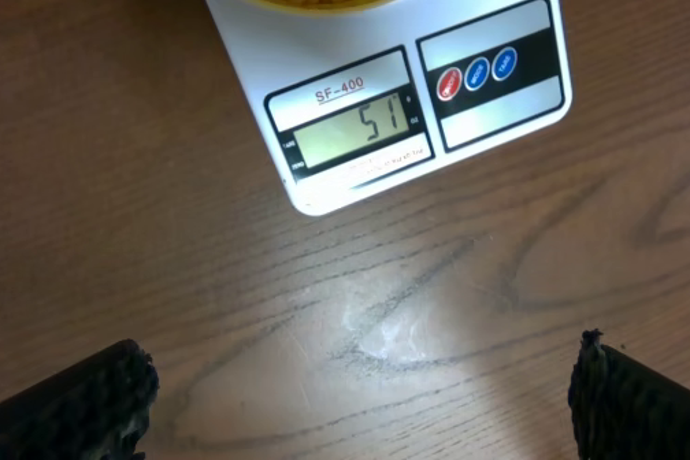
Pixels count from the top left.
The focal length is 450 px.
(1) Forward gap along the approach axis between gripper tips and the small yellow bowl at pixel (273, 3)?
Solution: Approximately 0.095 meters
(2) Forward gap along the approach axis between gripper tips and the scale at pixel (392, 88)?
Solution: Approximately 0.138 meters
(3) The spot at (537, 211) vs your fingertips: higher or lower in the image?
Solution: Higher
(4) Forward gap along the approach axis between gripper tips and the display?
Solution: Approximately 0.134 meters
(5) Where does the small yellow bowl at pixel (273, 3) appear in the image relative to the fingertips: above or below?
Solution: Above
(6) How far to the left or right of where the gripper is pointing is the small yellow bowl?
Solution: 0.031 meters left
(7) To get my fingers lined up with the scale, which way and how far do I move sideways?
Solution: 0.013 meters right
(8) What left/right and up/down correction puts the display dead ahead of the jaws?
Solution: 0.000 meters right / 0.018 meters up
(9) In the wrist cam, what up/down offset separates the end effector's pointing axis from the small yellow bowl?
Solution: 0.070 meters up
